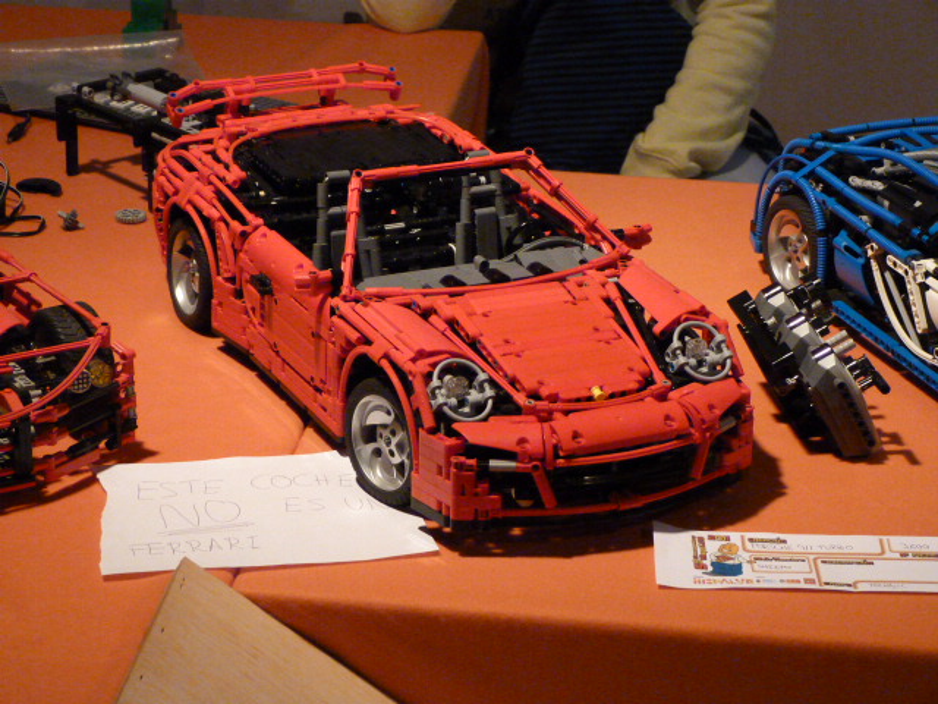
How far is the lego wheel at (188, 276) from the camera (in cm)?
191.3
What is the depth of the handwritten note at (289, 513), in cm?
163.0
